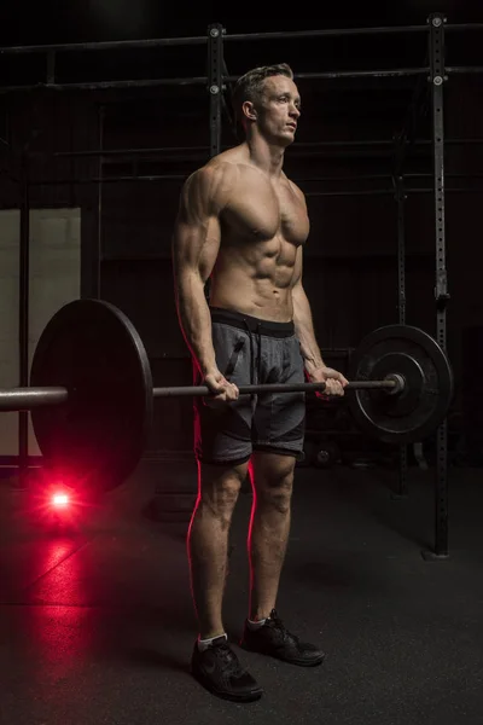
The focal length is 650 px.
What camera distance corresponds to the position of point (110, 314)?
3.96ft

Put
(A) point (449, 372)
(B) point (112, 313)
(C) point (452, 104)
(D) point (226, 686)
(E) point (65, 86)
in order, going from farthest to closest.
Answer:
(C) point (452, 104)
(E) point (65, 86)
(A) point (449, 372)
(D) point (226, 686)
(B) point (112, 313)

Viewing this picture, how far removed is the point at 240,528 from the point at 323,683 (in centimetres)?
173

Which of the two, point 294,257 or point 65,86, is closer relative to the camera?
point 294,257

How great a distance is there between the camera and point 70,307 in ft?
4.17

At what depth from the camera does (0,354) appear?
5.08m

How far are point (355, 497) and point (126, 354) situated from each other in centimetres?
315

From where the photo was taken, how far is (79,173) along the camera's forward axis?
18.5ft

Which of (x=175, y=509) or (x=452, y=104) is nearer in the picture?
(x=175, y=509)

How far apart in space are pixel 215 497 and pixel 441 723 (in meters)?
0.70

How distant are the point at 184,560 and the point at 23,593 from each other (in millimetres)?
691

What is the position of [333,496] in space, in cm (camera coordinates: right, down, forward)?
(58, 84, 411)

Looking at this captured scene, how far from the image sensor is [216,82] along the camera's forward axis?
286 cm

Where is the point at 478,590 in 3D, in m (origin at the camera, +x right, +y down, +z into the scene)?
(0.84, 0.81, 2.32)

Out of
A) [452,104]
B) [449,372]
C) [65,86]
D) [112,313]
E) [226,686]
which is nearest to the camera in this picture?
[112,313]

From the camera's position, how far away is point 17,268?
5.03 meters

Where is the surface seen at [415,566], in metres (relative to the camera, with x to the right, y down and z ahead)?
(0.71, 0.82, 2.63)

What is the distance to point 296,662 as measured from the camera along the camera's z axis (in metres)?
1.71

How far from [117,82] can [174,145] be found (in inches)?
117

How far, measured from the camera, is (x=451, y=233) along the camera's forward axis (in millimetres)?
5617

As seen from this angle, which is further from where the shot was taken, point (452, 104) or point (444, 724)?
point (452, 104)

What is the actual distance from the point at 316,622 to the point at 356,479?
277 centimetres

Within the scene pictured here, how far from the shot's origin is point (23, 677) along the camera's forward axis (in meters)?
1.65
